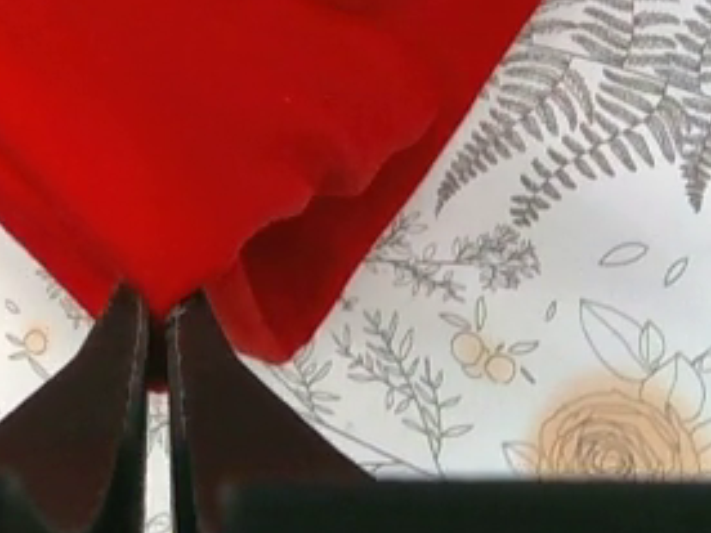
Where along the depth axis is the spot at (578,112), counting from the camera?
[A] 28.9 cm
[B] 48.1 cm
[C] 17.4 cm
[A]
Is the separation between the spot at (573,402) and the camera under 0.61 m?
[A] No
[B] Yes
[B]
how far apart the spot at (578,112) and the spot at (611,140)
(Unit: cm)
1.2 cm
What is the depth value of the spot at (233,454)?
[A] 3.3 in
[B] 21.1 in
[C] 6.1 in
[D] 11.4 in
[A]
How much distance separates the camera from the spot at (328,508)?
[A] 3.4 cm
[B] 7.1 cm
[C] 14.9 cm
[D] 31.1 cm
[A]
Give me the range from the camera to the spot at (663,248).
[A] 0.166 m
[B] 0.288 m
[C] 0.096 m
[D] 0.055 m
[B]
